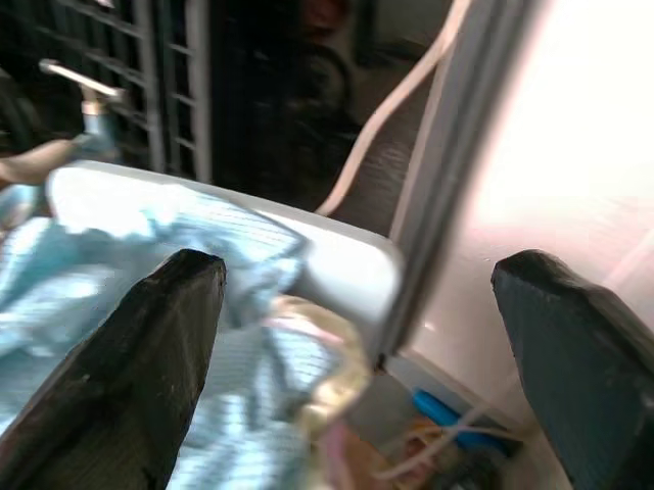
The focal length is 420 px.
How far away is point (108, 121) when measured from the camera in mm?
1167

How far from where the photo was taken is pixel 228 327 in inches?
13.16

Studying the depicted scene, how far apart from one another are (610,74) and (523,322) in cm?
59.1

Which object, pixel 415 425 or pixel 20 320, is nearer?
pixel 20 320

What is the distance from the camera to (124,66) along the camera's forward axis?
3.790 feet

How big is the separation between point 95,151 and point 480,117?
3.364ft

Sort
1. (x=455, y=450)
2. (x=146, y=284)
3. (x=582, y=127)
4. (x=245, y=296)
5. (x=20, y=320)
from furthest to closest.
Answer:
(x=455, y=450) → (x=582, y=127) → (x=245, y=296) → (x=20, y=320) → (x=146, y=284)

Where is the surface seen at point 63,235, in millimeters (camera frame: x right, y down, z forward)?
(-198, -2, 311)

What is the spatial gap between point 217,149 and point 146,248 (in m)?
0.812

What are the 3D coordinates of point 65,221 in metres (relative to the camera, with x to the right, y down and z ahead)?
(-0.261, -0.018, 0.414)

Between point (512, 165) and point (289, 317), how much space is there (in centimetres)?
49.1

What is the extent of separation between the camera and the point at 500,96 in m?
0.617

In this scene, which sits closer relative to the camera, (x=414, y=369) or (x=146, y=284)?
(x=146, y=284)

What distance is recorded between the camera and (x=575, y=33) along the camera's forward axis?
0.541 metres

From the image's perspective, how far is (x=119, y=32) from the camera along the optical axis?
1.109 metres

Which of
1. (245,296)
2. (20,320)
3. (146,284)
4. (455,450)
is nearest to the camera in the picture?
(146,284)

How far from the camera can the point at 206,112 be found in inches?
41.10

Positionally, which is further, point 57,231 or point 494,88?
point 494,88

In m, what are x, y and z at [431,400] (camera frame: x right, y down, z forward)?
(0.222, 0.346, 0.884)

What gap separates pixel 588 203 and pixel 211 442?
597 millimetres

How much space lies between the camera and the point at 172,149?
120.6 centimetres

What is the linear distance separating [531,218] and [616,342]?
664 mm

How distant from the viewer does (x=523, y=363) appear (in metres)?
0.092
